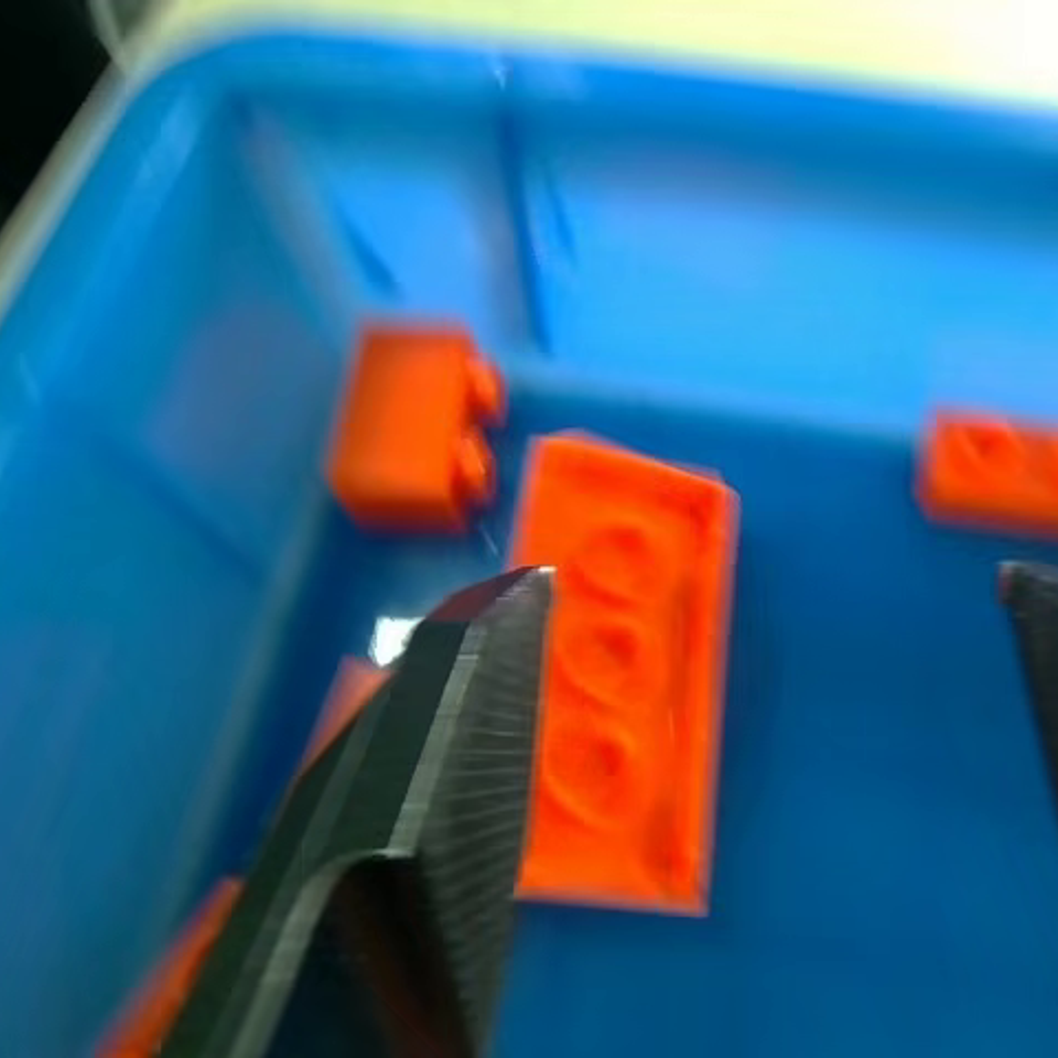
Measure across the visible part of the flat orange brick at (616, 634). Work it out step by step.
True size: about 7.1 cm
Edge pixels: (596, 903), (631, 453)
Apparent size = sqrt((631 - 596)^2 + (903 - 453)^2) = 451 px
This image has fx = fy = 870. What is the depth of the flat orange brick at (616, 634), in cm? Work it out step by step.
Distance from the camera = focal length * true size / apparent size = 870 * 7.1 / 451 = 13.7 cm
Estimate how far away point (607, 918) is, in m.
0.127
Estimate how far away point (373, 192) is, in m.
0.136
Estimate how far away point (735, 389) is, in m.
0.166
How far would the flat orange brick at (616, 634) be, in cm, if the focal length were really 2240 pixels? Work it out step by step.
Distance from the camera = focal length * true size / apparent size = 2240 * 7.1 / 451 = 35.3 cm
